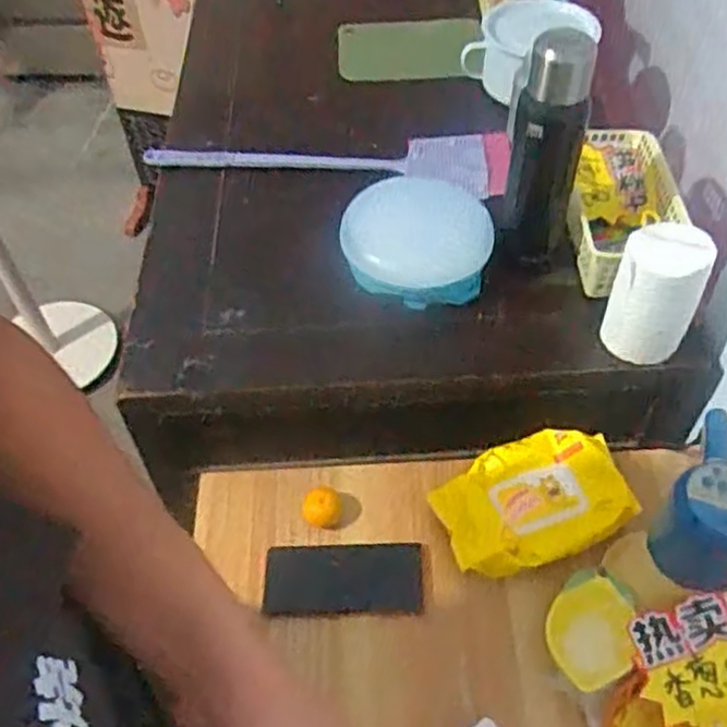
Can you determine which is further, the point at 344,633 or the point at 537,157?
the point at 537,157

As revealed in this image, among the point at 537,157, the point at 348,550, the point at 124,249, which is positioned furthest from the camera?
the point at 124,249

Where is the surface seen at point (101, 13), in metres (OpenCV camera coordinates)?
(-0.668, -0.894, 1.983)

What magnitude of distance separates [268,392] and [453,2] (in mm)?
956

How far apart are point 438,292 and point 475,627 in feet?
1.183

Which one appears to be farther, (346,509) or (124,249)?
(124,249)

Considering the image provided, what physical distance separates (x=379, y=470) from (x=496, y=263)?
0.300 m

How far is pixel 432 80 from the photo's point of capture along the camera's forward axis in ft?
4.302

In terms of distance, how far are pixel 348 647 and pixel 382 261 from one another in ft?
1.376

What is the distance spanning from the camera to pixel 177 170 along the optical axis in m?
1.133

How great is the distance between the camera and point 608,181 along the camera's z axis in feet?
3.319

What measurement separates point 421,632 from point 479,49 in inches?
33.80

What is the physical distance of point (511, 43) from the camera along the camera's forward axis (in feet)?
3.718

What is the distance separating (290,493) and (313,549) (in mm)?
68

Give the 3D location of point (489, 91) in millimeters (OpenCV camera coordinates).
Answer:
(206, -443, 1245)

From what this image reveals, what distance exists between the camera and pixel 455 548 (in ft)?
2.665

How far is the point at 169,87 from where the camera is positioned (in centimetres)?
205.8

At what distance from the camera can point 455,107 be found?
4.490 ft

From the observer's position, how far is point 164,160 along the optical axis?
1.120 meters

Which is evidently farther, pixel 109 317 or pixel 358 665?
pixel 109 317

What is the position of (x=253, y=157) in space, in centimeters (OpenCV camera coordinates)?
(-16.1, -30.1, 113.3)

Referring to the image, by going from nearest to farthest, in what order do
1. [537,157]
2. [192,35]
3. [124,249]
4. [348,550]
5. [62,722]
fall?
[62,722] → [348,550] → [537,157] → [192,35] → [124,249]

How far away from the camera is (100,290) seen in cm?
233.8
